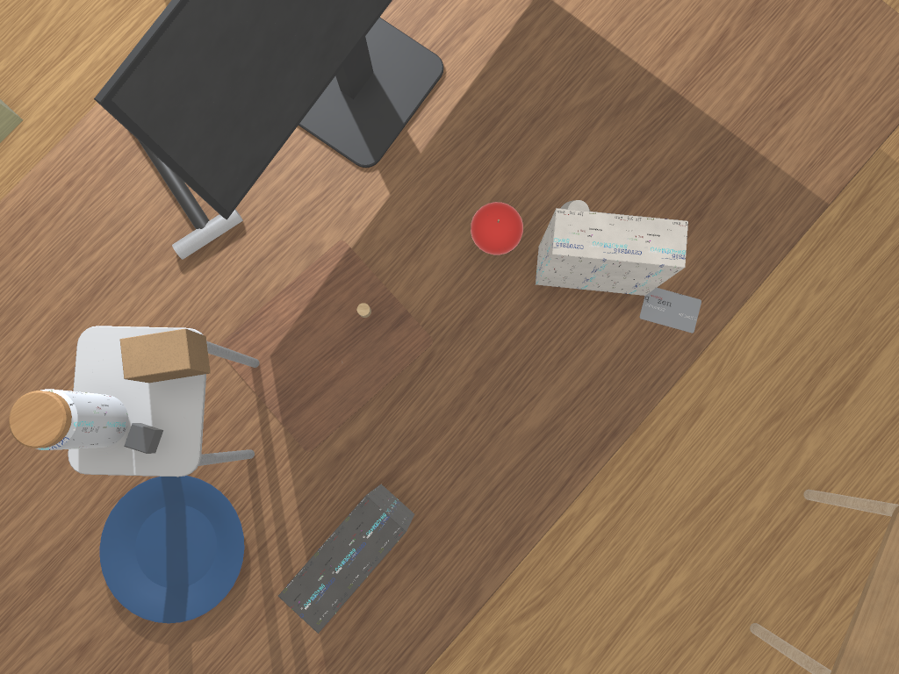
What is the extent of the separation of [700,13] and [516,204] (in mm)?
437

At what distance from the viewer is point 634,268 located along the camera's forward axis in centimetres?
101.0

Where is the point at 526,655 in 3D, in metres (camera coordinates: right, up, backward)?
(0.201, -0.833, -2.007)

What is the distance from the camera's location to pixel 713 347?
210.1 centimetres

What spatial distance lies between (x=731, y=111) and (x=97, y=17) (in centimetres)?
187.2

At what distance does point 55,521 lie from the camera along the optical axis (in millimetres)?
1149

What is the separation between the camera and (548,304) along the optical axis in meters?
1.184

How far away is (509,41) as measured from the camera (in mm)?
1236

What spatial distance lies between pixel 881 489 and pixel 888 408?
218mm

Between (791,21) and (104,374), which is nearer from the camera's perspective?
(104,374)

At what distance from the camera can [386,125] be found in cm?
121.0

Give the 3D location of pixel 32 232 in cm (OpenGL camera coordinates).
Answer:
(-65.4, 16.5, -120.3)

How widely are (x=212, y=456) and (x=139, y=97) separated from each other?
0.445 m

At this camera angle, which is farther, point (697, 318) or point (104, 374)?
point (697, 318)

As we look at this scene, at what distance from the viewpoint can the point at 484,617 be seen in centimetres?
201.9

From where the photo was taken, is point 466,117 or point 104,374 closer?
point 104,374

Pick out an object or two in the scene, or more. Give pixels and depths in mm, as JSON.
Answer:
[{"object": "jar", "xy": [68, 419], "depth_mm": 747}, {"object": "box", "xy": [610, 252], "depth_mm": 980}]

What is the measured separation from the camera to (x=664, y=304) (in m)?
1.182
